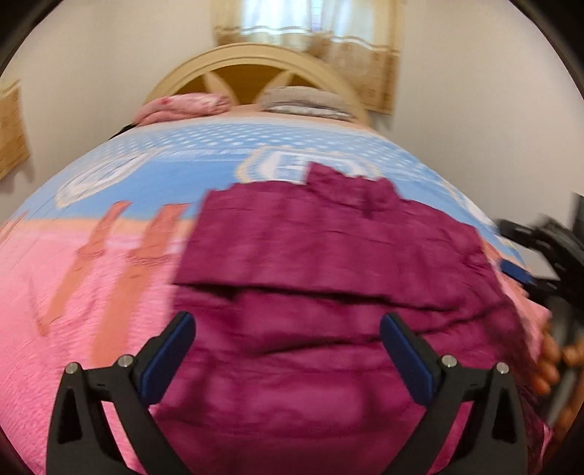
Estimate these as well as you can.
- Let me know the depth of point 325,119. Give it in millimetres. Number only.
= 1100
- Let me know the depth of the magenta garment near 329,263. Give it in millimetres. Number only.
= 213
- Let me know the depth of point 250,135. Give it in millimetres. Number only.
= 673
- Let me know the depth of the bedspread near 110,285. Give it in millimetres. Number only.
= 195
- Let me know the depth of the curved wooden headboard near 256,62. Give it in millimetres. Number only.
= 1173
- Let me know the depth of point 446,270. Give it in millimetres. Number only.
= 233
